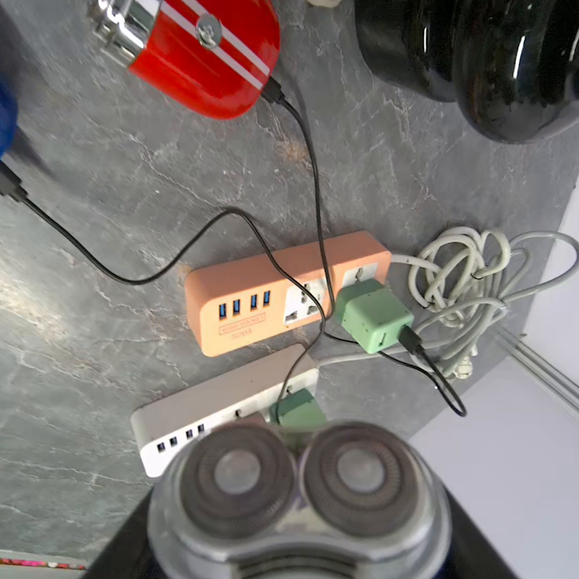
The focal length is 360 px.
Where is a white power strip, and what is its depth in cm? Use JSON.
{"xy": [170, 421], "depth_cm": 27.7}
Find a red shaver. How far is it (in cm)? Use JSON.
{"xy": [188, 25], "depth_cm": 13.4}
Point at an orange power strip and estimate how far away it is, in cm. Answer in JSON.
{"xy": [245, 304], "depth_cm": 23.4}
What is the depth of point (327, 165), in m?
0.24
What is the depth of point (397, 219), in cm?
31.5
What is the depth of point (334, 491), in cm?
6.3
